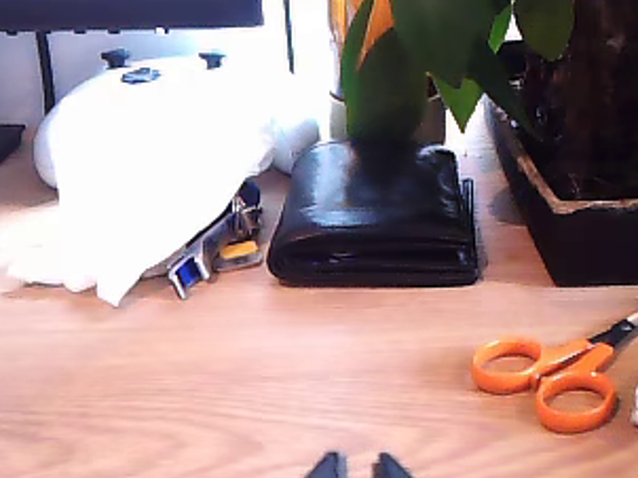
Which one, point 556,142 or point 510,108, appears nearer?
point 510,108

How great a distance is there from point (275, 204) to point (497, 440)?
211 millimetres

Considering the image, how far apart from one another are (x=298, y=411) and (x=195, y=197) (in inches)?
5.12

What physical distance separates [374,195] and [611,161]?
115 mm

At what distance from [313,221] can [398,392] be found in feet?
0.335

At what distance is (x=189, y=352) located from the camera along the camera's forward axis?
1.260 ft

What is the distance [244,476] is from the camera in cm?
31.7

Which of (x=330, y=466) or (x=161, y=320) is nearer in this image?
(x=330, y=466)

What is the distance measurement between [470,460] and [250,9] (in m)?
0.204

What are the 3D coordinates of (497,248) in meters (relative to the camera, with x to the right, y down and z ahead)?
(0.082, 0.004, 0.440)

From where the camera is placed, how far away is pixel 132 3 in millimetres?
406

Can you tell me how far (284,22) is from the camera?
63.4 centimetres

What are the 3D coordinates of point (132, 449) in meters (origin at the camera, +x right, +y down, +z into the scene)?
(-0.065, 0.073, 0.334)

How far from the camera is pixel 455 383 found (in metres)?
0.353

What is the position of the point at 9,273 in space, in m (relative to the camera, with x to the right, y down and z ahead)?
(-0.140, 0.016, 0.440)

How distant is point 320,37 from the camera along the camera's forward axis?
642 millimetres

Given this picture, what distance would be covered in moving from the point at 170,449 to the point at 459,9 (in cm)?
20.1

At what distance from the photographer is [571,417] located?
32.0cm

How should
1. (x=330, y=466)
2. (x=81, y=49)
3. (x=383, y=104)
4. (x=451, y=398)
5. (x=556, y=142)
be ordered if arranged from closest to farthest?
(x=330, y=466) < (x=451, y=398) < (x=556, y=142) < (x=383, y=104) < (x=81, y=49)

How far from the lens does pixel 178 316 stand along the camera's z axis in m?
0.407

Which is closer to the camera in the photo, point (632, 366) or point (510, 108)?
point (632, 366)

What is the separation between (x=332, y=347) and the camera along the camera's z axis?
0.378m

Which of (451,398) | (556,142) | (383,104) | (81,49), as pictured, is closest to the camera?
(451,398)
